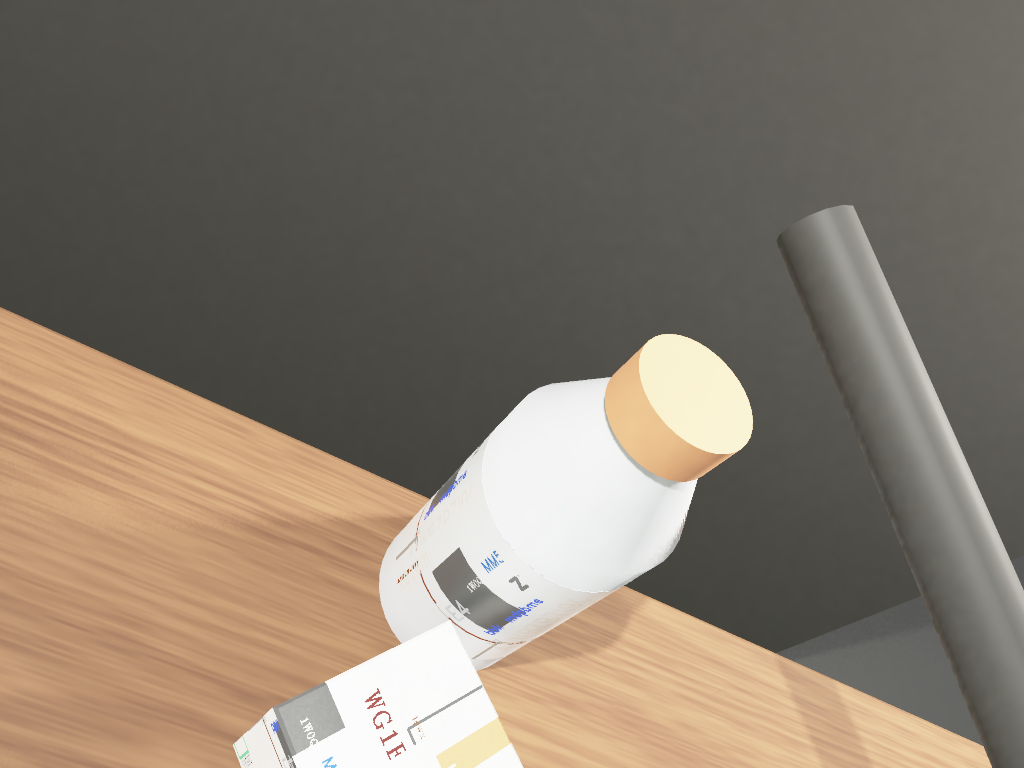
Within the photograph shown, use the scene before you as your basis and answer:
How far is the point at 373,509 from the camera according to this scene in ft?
0.84

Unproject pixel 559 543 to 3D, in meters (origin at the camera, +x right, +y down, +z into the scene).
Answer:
(0.011, 0.036, 0.175)

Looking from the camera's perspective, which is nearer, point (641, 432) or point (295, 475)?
point (641, 432)

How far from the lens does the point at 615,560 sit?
17.7cm

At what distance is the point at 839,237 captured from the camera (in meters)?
0.20

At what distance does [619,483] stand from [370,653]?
10.8 cm

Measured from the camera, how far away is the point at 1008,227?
49.4 cm

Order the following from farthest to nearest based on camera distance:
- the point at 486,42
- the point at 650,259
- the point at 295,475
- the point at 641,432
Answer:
the point at 650,259 > the point at 486,42 > the point at 295,475 > the point at 641,432

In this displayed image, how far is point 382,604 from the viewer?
24.1 cm

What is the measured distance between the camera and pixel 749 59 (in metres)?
0.45

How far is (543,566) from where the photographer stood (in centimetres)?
18.2

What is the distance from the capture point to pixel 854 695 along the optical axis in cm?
31.5

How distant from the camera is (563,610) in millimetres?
198

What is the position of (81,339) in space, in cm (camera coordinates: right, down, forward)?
(-42.3, -4.4, 76.2)

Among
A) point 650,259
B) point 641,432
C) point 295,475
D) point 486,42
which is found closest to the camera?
point 641,432

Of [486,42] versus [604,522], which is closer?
[604,522]

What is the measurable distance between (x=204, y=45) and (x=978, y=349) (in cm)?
58.0

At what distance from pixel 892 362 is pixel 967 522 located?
4.2cm

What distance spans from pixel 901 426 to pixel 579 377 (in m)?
0.48

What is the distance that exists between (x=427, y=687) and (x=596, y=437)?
76 millimetres

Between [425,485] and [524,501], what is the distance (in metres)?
0.68

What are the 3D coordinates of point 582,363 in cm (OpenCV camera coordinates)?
(6.0, -1.7, 65.7)

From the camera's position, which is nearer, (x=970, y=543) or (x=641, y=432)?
(x=641, y=432)
